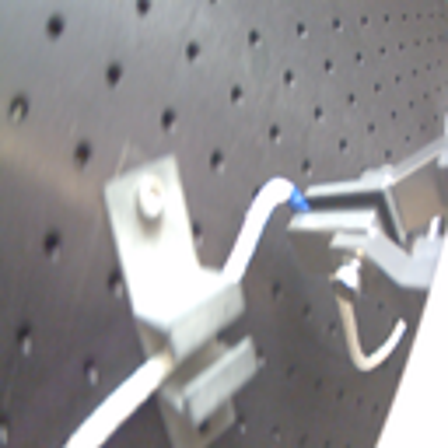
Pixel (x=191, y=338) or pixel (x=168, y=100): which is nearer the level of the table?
pixel (x=168, y=100)

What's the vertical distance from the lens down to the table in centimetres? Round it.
12

